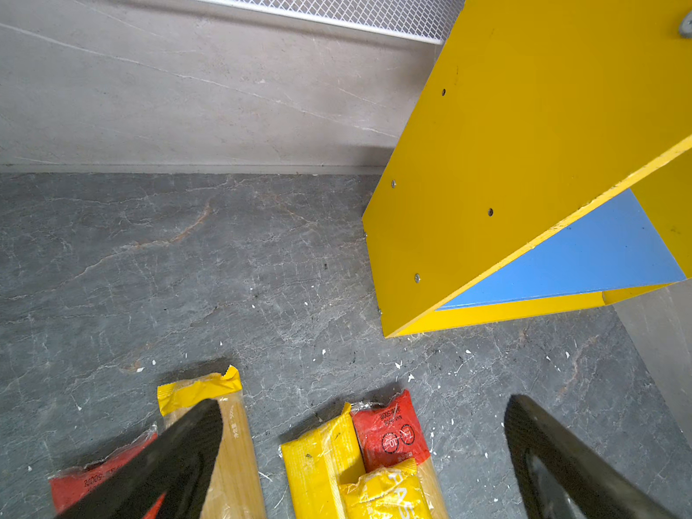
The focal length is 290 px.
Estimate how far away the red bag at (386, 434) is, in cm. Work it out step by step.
Actual span ≈ 7.8 cm
Opposite edges: (360, 443), (419, 424)
Span in pixels = √((419 − 360)² + (443 − 424)²) = 62 px
Depth = focal length × actual span / span in pixels = 290 × 7.8 / 62 = 36.5 cm
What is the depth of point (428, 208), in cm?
31.8
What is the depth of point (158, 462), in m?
0.07
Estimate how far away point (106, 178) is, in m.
0.42
